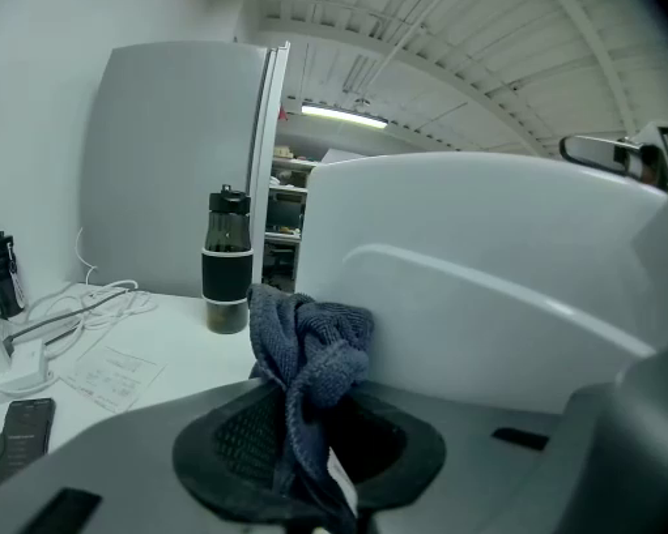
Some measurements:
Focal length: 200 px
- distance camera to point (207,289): 29.6 cm
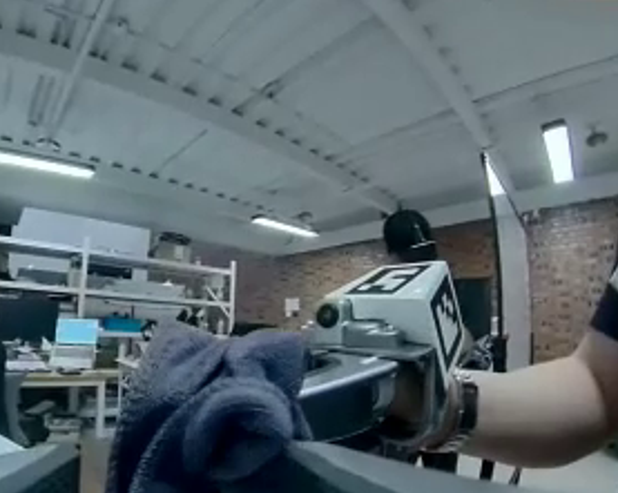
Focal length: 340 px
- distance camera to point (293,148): 328.0 cm
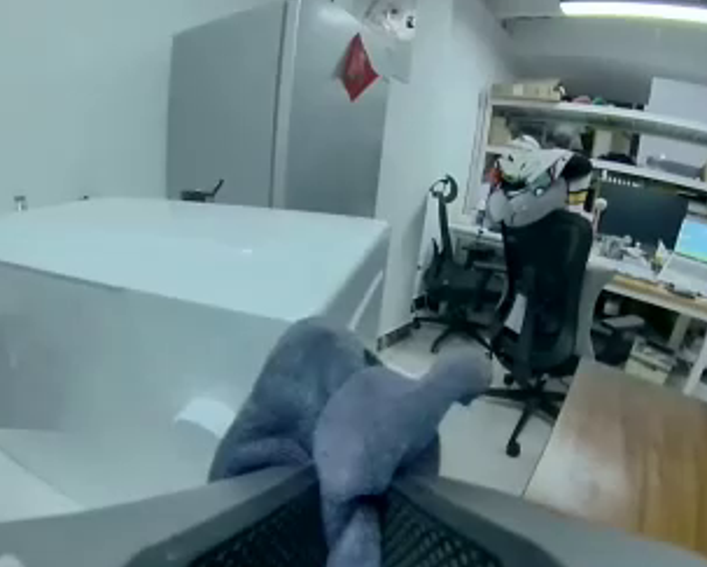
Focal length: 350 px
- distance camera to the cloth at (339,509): 9.2 cm
